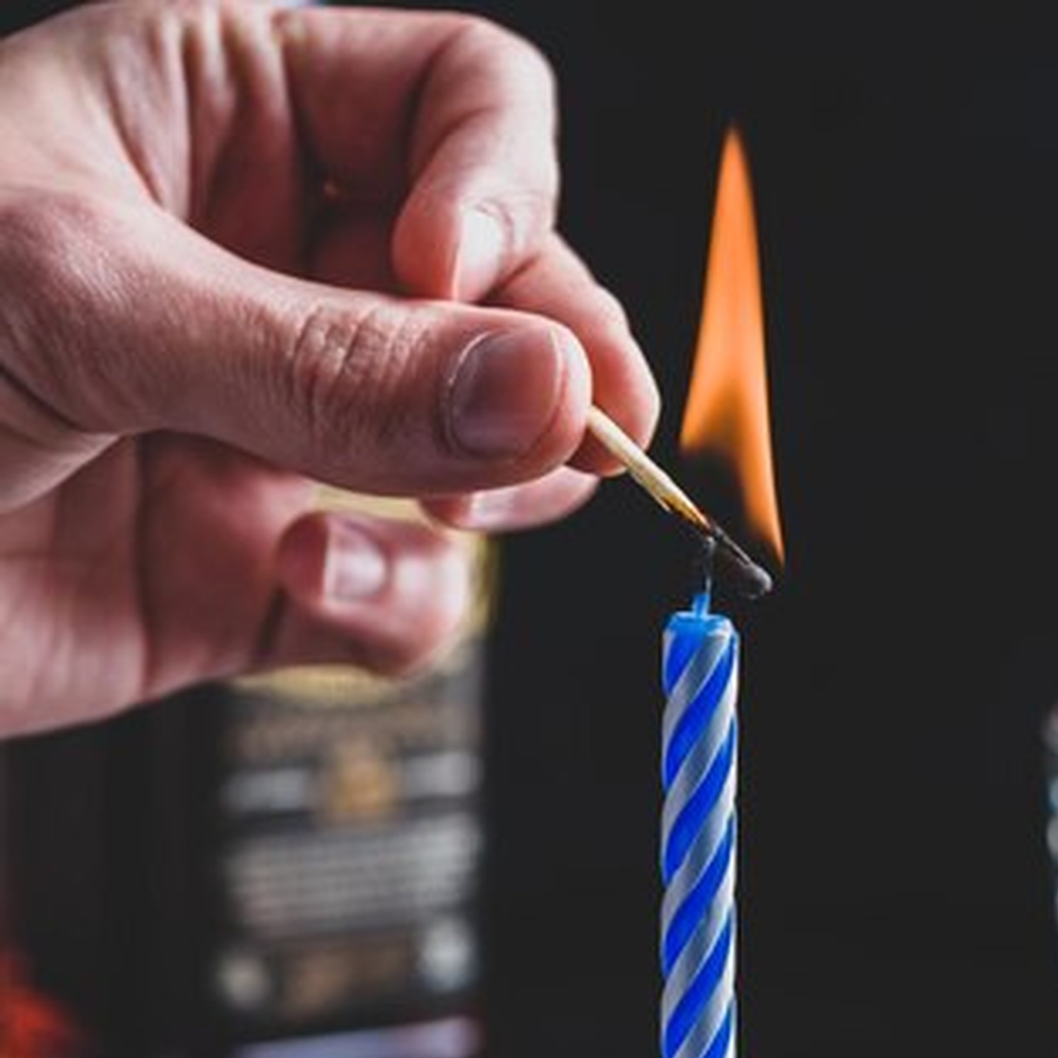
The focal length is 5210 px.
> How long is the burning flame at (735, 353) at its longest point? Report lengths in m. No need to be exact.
0.04 m
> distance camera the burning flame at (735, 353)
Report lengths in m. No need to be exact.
0.52 m
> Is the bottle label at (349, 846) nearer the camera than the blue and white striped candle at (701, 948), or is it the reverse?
the blue and white striped candle
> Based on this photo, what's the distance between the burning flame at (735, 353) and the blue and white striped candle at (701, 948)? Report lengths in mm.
61 mm
